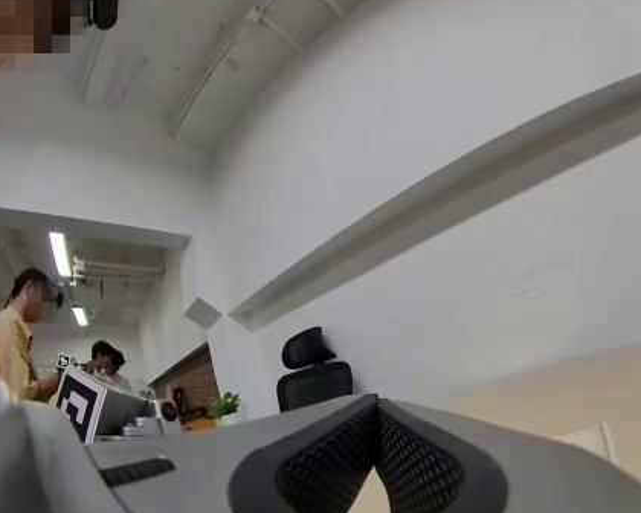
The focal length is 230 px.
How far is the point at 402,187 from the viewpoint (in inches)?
29.77

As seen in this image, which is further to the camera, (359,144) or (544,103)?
(359,144)

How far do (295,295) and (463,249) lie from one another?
90.5 centimetres

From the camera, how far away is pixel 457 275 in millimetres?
719

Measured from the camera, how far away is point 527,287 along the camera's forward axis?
0.546 m

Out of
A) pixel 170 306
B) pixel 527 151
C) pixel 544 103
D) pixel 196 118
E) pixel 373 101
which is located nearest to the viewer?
pixel 544 103

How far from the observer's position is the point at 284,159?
1283mm

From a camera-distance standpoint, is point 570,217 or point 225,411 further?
point 225,411

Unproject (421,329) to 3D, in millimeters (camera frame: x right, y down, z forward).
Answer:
(379, 277, 785)

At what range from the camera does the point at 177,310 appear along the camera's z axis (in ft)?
8.319

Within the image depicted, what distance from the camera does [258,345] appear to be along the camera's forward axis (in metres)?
1.509

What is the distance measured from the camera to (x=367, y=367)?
3.067ft

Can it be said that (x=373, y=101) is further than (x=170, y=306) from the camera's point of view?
No

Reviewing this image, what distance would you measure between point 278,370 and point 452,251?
1209mm

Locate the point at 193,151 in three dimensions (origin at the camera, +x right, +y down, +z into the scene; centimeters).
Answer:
(-119.7, -95.3, 201.5)

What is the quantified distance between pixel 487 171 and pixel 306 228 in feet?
2.601

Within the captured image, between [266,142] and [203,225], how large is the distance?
77.6cm

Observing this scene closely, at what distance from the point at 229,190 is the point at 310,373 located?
1.400 meters

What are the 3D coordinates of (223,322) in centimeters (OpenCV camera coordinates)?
(-65.6, 42.7, 150.1)

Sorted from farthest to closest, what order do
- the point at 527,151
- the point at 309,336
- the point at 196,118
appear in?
the point at 196,118 > the point at 309,336 > the point at 527,151

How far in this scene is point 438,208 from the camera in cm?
79.6

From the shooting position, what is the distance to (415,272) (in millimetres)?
831

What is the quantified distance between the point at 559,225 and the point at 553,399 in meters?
0.593
